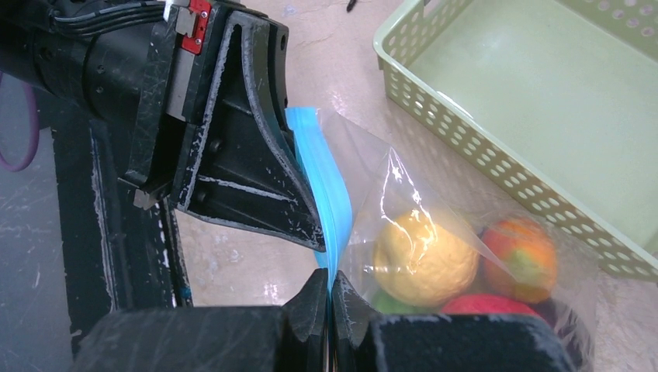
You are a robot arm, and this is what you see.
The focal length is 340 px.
- Along the viewing direction, how far away is the yellow fruit at (426,261) (inches)? Just the number.
= 8.7
- Verify: width of the yellow fruit at (426,261) > 1.7 inches? Write 1 for yes and 0 for no.
= 1
- what depth is the green basket at
(Unit: inches) Just the number.
= 13.1
